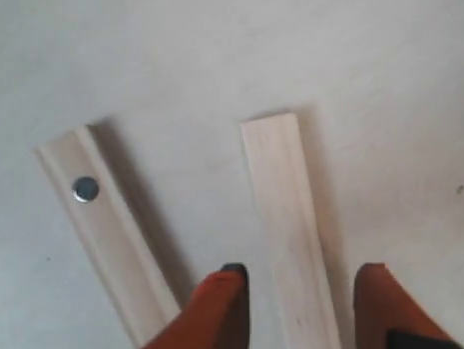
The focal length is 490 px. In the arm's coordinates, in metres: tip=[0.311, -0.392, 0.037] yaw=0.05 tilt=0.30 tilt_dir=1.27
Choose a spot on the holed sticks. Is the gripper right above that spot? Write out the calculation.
Holed sticks: pixel (103, 221)
Going straight down, the gripper lands at: (292, 259)
Offset right in the image ~ -0.058 m
Offset up in the image ~ 0.012 m
Image right, in the arm's axes = (cos(yaw), sin(yaw)) = (cos(0.05), sin(0.05)) = (0.999, 0.050)
Image up, in the arm's axes = (-sin(yaw), cos(yaw)) = (-0.050, 0.999)
Move = offset right * image right + offset up * image up = -0.058 * (0.999, 0.050) + 0.012 * (-0.050, 0.999) = (-0.059, 0.009) m
New position = tip + move = (0.311, -0.392) + (-0.059, 0.009) = (0.252, -0.383) m
Length of the move = sqrt((-0.059)**2 + 0.009**2) = 0.060 m
Lined up (within 0.02 m)? 0.060 >= 0.02, so no
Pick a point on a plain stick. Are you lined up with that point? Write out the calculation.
Plain stick: pixel (286, 210)
Going straight down, the gripper lands at: (292, 259)
Offset right in the image ~ -0.001 m
Offset up in the image ~ 0.015 m
Image right, in the arm's axes = (cos(yaw), sin(yaw)) = (cos(0.05), sin(0.05)) = (0.999, 0.050)
Image up, in the arm's axes = (-sin(yaw), cos(yaw)) = (-0.050, 0.999)
Move = offset right * image right + offset up * image up = -0.001 * (0.999, 0.050) + 0.015 * (-0.050, 0.999) = (-0.002, 0.015) m
New position = tip + move = (0.311, -0.392) + (-0.002, 0.015) = (0.309, -0.377) m
Length of the move = sqrt((-0.002)**2 + 0.015**2) = 0.015 m
Lined up (within 0.02 m)? 0.015 < 0.02, so yes
